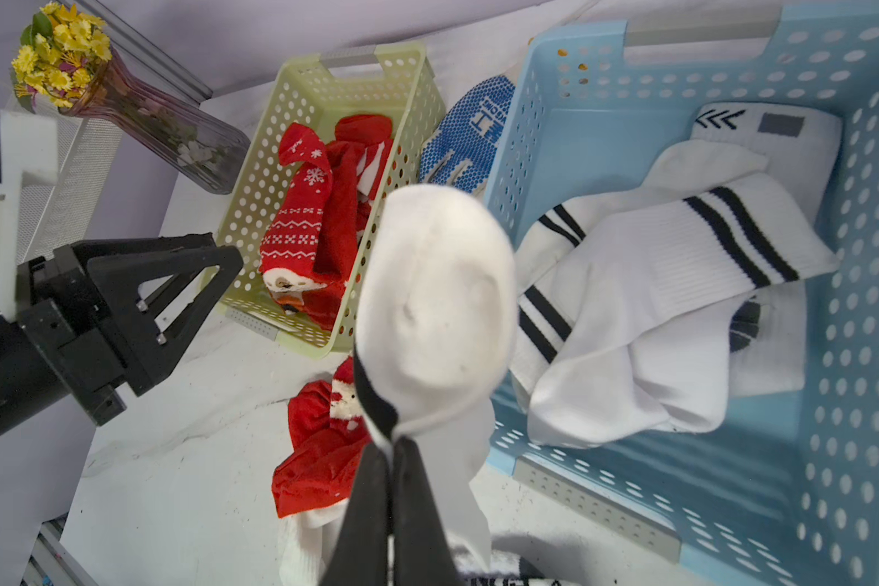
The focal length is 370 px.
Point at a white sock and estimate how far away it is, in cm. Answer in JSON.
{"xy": [664, 261], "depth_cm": 23.9}
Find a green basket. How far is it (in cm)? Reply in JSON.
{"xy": [313, 97], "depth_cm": 50.2}
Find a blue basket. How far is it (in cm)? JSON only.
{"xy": [782, 494], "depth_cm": 22.1}
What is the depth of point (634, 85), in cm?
29.9
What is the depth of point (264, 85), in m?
0.626
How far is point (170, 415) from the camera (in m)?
0.505
